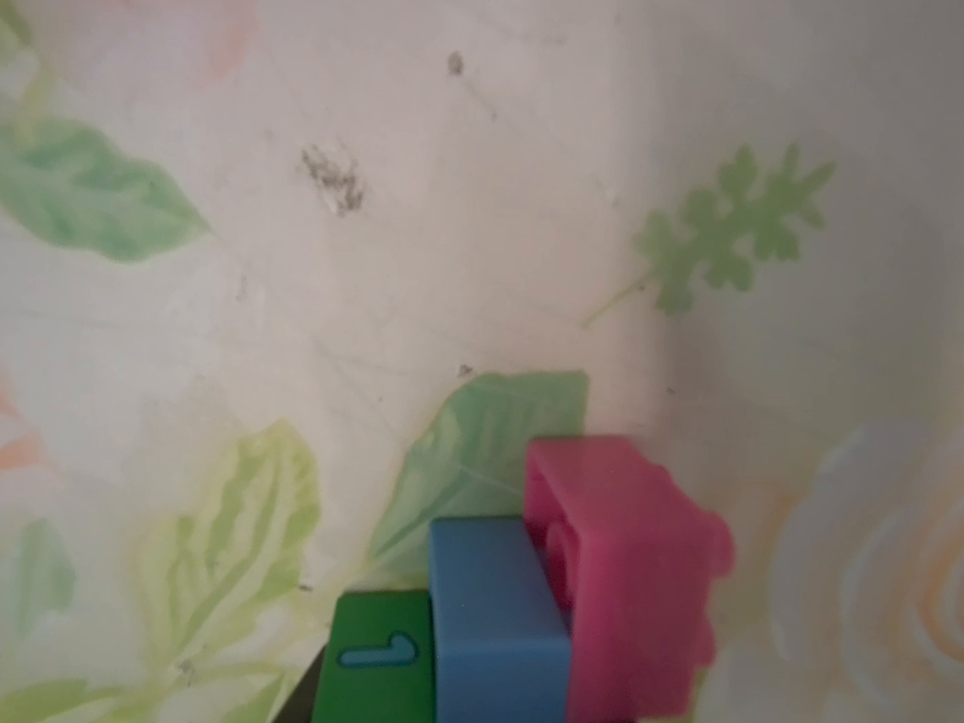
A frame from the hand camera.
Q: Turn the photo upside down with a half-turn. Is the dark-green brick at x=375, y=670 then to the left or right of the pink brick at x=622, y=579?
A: right
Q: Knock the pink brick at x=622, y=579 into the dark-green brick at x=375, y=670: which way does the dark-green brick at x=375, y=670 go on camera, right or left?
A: left
